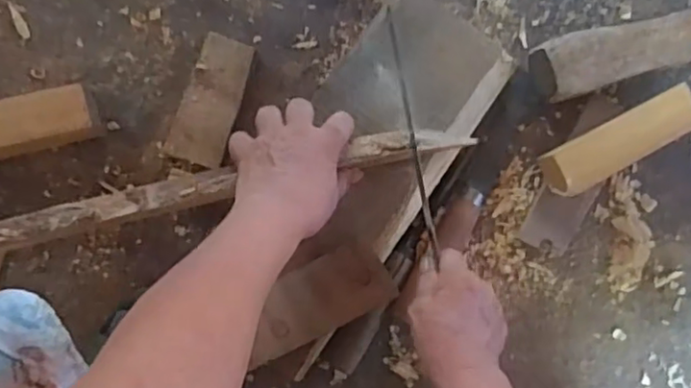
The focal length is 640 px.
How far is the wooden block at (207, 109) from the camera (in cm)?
56.2
